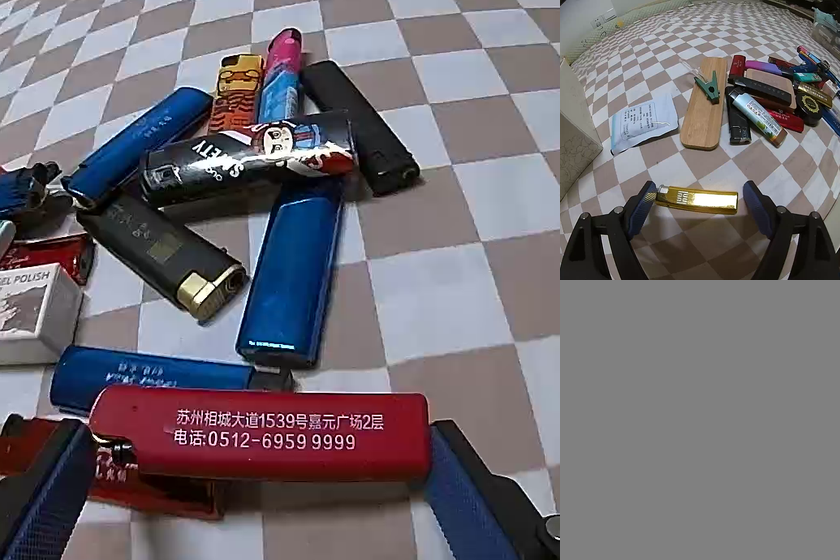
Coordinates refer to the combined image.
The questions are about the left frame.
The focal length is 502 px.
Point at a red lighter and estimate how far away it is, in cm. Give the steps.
Pixel: (264, 436)
Edges: (258, 480), (260, 391)
Size in the image = √((260 − 258)² + (480 − 391)²) = 89 px
Real size ≈ 2.0 cm
Depth = focal length × real size ÷ size in the image = 502 × 2.0 ÷ 89 = 11.3 cm
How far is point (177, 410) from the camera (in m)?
0.11
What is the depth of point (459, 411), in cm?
13.0
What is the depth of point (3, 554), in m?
0.07
